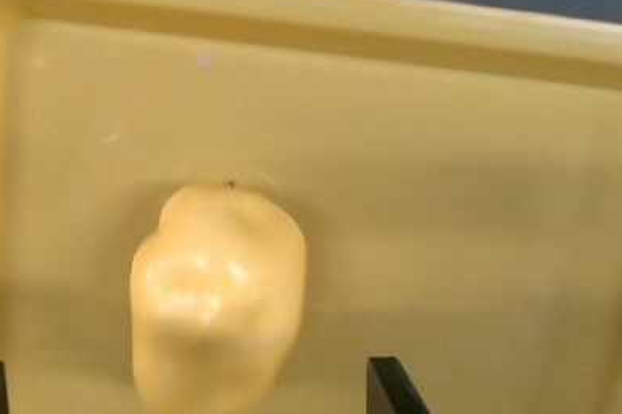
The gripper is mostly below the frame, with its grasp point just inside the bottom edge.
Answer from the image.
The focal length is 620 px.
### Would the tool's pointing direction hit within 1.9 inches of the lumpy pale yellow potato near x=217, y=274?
Yes.

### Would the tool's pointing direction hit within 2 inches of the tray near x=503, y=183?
No.

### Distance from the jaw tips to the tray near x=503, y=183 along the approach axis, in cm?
9.6 centimetres.

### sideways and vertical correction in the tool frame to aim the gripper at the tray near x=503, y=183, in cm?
Right by 12.5 centimetres, up by 4.7 centimetres.

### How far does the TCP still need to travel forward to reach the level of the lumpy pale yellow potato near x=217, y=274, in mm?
41 millimetres.

